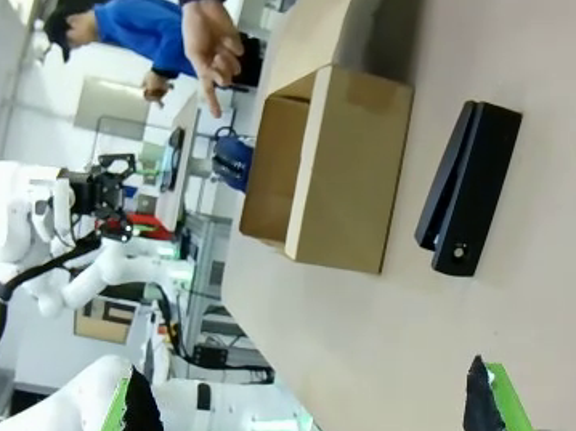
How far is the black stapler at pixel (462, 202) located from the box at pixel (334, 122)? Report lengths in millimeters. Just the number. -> 166
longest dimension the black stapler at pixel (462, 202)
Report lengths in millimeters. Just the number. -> 121
